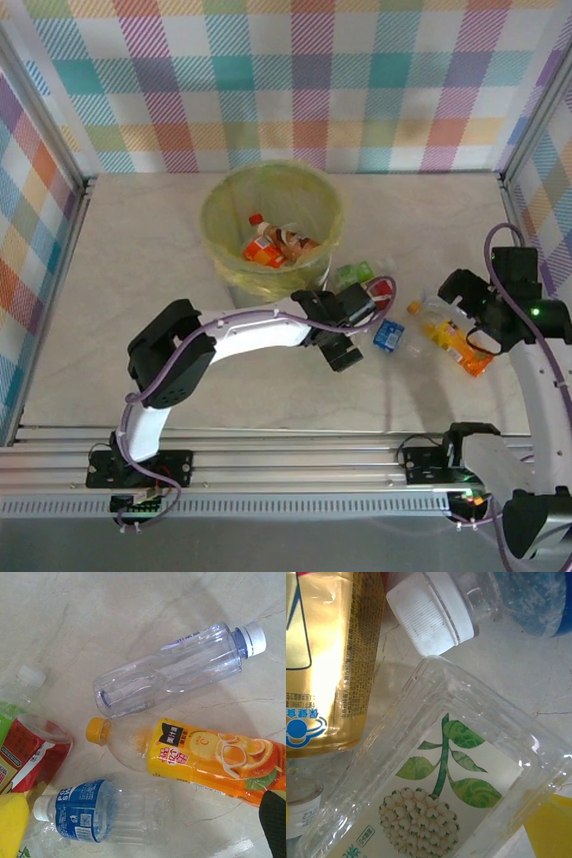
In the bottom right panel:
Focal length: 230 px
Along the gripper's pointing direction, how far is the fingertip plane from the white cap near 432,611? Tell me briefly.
0.014 m or so.
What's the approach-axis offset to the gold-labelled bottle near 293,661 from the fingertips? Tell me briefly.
Still 0.005 m.
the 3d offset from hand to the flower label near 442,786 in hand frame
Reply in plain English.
0.010 m right, 0.025 m up and 0.017 m back from the fingertips.
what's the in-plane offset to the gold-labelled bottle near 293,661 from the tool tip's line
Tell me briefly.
Correction is 0.035 m left and 0.056 m up.
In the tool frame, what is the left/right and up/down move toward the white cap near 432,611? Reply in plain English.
Needs 0.009 m right and 0.070 m up to point at the white cap near 432,611.
